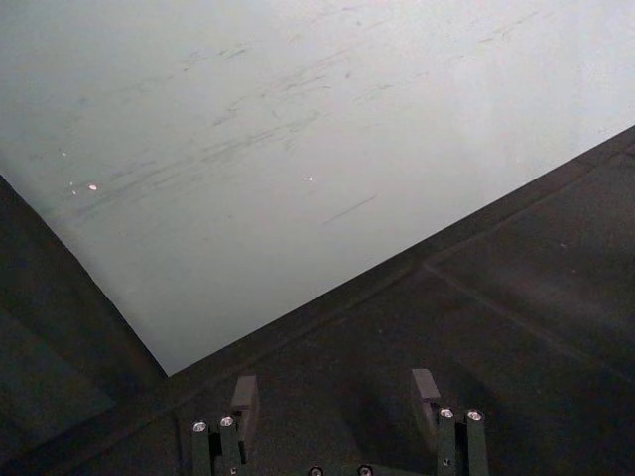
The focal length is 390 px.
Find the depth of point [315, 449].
27.9 cm

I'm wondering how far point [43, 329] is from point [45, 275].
7.8 cm

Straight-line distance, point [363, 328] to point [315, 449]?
12.0 cm

